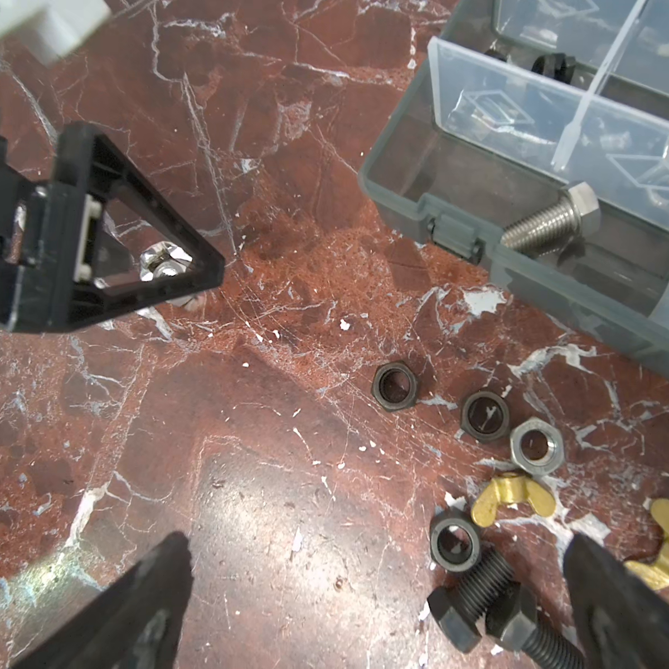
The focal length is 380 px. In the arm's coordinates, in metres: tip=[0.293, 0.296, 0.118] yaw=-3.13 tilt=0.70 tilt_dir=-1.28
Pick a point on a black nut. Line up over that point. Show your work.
Black nut: pixel (396, 386)
Where the gripper would land: (415, 482)
Offset right in the picture: about -0.008 m
Offset up in the picture: about 0.046 m
Picture right, in the arm's axes = (cos(yaw), sin(yaw)) = (cos(-3.13), sin(-3.13)) = (-1.000, -0.012)
Picture up, in the arm's axes = (-sin(yaw), cos(yaw)) = (0.012, -1.000)
Move = offset right * picture right + offset up * picture up = -0.008 * (-1.000, -0.012) + 0.046 * (0.012, -1.000) = (0.009, -0.046) m
New position = tip + move = (0.293, 0.296) + (0.009, -0.046) = (0.302, 0.250) m
Length of the move = sqrt(0.009^2 + (-0.046)^2) = 0.047 m
Lined up to begin with (within 0.02 m)? 0.047 >= 0.02, so no
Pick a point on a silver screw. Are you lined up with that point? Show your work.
Silver screw: pixel (571, 217)
Where the gripper would land: (415, 482)
Offset right in the picture: about 0.082 m
Offset up in the picture: about 0.120 m
Picture right, in the arm's axes = (cos(yaw), sin(yaw)) = (cos(-3.13), sin(-3.13)) = (-1.000, -0.012)
Picture up, in the arm's axes = (-sin(yaw), cos(yaw)) = (0.012, -1.000)
Move = offset right * picture right + offset up * picture up = 0.082 * (-1.000, -0.012) + 0.120 * (0.012, -1.000) = (-0.081, -0.121) m
New position = tip + move = (0.293, 0.296) + (-0.081, -0.121) = (0.212, 0.175) m
Length of the move = sqrt((-0.081)^2 + (-0.121)^2) = 0.146 m
Lined up (within 0.02 m)? 0.146 >= 0.02, so no
